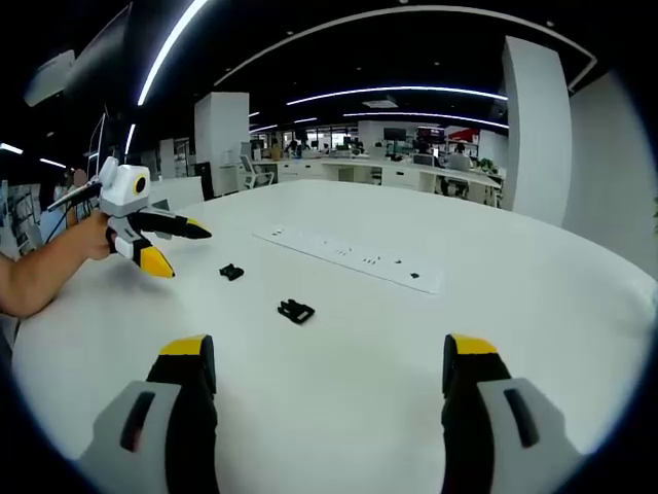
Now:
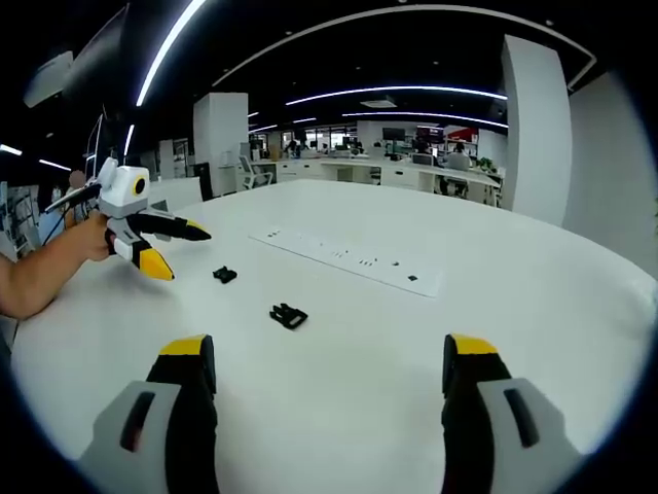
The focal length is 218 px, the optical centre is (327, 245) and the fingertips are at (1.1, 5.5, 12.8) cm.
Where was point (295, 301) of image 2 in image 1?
[300, 297]
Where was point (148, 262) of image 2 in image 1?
[149, 260]
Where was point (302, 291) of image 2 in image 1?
[308, 288]
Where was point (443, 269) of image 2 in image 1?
[443, 268]
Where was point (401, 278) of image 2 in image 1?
[404, 275]
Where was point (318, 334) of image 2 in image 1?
[322, 332]
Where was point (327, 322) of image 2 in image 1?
[331, 319]
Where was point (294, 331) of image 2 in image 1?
[301, 326]
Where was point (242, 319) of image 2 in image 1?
[246, 316]
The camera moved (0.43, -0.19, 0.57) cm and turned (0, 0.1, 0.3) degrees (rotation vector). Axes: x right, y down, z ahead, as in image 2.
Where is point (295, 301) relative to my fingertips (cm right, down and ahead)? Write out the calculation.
In image 1: (300, 297)
Lens distortion: small
Without the rotation = (300, 297) rotated by (0, -0.1, -0.3) degrees = (300, 297)
Shift in x = 300 - 295 = 5 px, too small to triangulate
Depth ≈ 20.0 cm
Right of the camera ≈ -3.0 cm
Down from the camera ≈ 5.3 cm
Offset = (right, down, depth) - fingertips = (-3.0, 5.3, 20.0) - (1.1, 5.5, 12.8) = (-4.1, -0.2, 7.2) cm
Between the fingers? no
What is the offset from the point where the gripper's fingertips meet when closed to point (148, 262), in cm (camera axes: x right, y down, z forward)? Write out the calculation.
In image 1: (149, 260)
Lens distortion: too large to triangulate
Depth ≈ 18.0 cm
Right of the camera ≈ -19.7 cm
Down from the camera ≈ 1.9 cm
Offset = (right, down, depth) - fingertips = (-19.7, 1.9, 18.0) - (1.1, 5.5, 12.8) = (-20.8, -3.6, 5.2) cm
Between the fingers? no
